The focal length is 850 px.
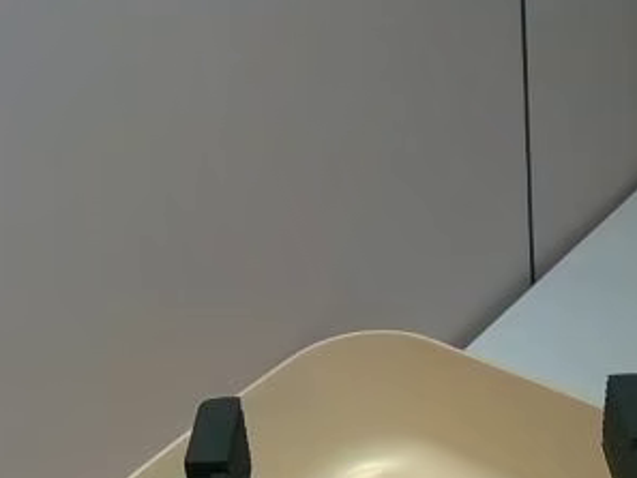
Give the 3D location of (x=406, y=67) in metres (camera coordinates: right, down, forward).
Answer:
(0.043, -0.082, 0.407)

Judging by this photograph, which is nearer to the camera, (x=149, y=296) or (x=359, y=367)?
(x=149, y=296)

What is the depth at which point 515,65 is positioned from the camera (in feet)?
1.595

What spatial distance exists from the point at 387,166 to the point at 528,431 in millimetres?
145

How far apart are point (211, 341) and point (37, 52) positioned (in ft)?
0.478

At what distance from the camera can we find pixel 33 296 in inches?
11.33

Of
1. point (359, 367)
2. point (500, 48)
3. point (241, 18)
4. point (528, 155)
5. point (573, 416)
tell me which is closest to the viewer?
point (241, 18)

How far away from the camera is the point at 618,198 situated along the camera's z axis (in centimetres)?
66.8

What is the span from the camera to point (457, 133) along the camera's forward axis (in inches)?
18.15

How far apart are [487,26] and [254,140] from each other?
0.576 feet

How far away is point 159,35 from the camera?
0.295 m

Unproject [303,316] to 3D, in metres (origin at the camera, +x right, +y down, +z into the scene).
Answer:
(-0.006, 0.037, 0.404)

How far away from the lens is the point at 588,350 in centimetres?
49.8

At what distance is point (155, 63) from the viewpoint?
0.974ft

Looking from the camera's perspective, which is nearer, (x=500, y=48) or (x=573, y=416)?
(x=573, y=416)

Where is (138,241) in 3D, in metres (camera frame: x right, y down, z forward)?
(-0.065, 0.001, 0.315)

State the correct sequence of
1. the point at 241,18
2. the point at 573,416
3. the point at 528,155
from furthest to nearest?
the point at 528,155
the point at 573,416
the point at 241,18

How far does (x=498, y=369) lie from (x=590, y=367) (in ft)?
0.405

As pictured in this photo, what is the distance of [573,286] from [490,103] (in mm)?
152

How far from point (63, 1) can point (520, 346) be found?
1.117 ft

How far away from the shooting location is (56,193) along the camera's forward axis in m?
0.283

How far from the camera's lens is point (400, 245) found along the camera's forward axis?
17.73 inches
